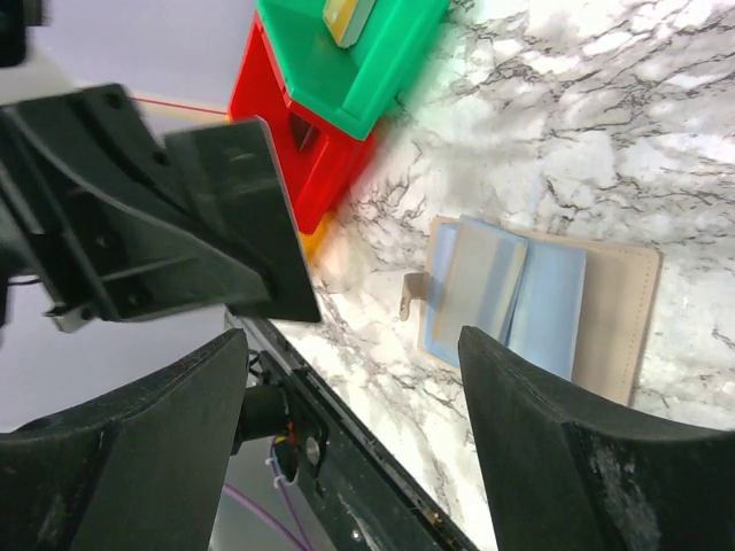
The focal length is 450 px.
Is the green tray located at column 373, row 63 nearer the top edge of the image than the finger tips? Yes.
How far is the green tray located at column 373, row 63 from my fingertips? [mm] 245 mm.
